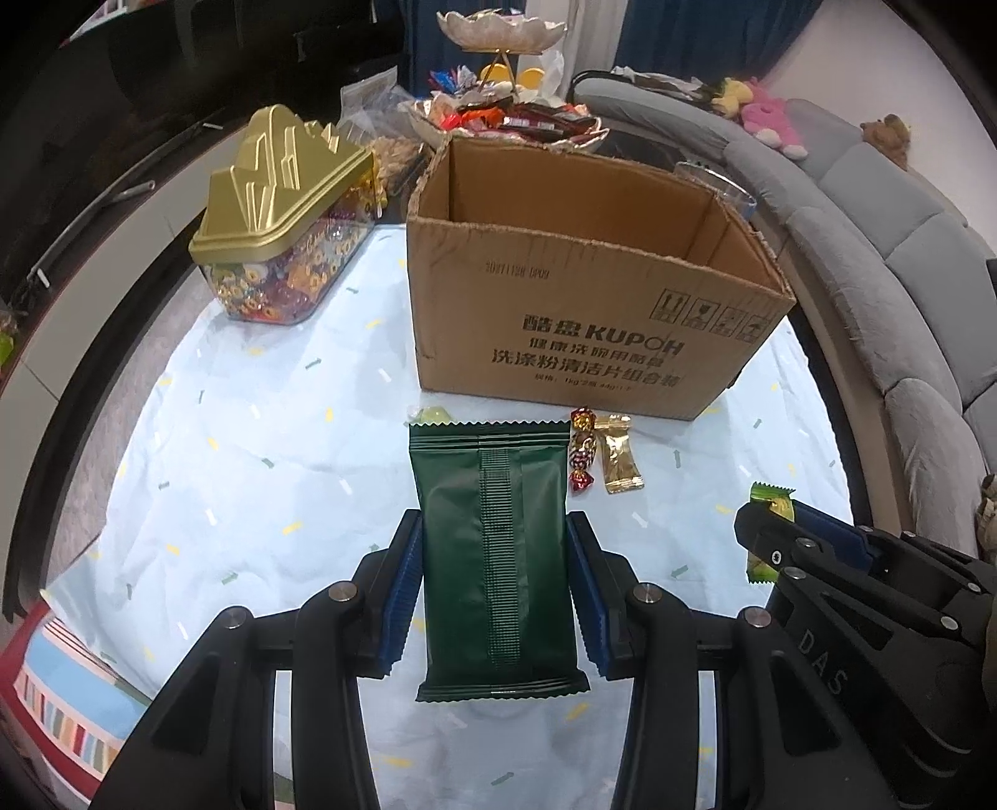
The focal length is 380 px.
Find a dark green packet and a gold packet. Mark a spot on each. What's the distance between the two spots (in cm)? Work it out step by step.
Dark green packet: pixel (493, 485), depth ≈ 11.6 cm
Gold packet: pixel (621, 473), depth ≈ 26.5 cm
Difference in the image plane ≈ 9.4 cm
Depth difference = 26.5 - 11.6 = 14.9 cm
Straight-line distance = sqrt(difference in the image plane^2 + depth difference^2) = sqrt(9.4^2 + 14.9^2) = 17.6 cm
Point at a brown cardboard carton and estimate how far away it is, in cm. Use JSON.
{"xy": [566, 280], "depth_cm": 18.6}
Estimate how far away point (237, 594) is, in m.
0.20
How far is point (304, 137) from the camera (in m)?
0.25
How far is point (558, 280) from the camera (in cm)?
18.7
